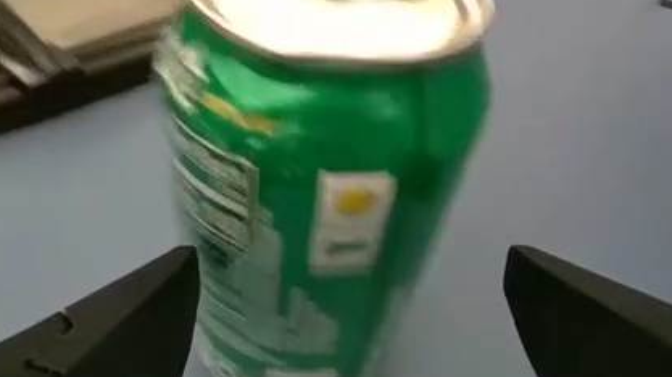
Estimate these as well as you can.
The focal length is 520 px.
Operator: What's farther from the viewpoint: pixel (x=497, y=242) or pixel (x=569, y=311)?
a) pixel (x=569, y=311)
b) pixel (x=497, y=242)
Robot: b
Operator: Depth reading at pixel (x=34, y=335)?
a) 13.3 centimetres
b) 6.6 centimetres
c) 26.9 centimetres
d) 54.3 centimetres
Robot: b
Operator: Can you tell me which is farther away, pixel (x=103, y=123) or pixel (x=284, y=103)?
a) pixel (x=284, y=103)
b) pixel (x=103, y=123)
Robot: b
